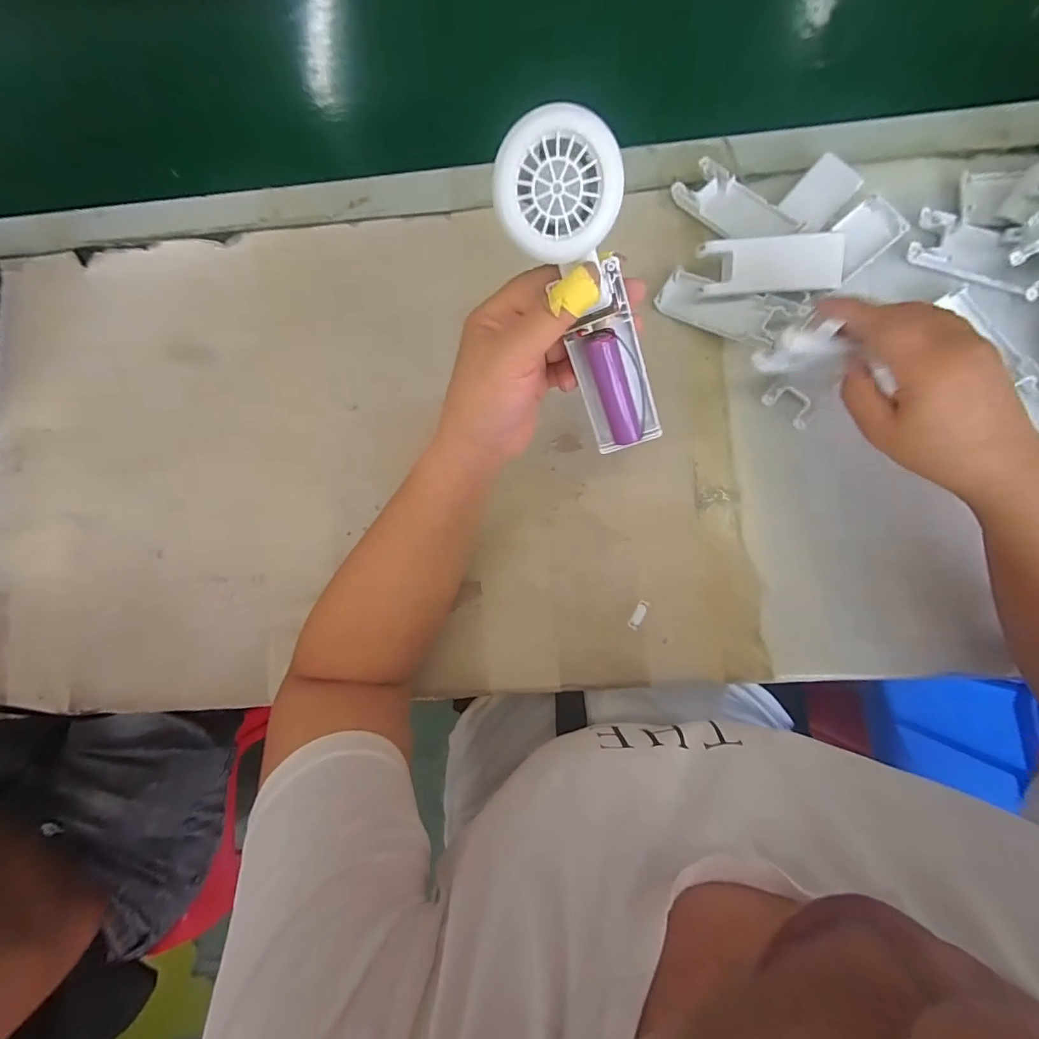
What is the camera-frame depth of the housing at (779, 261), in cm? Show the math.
Edge pixels: (698, 258), (844, 250)
True size across the line of sight ≈ 11.1 cm
Size in pixels = √((844 − 698)² + (258 − 250)²) = 146 px
Focal length ≈ 480 px
Depth = focal length × true size ÷ size in pixels = 480 × 11.1 ÷ 146 = 36.5 cm
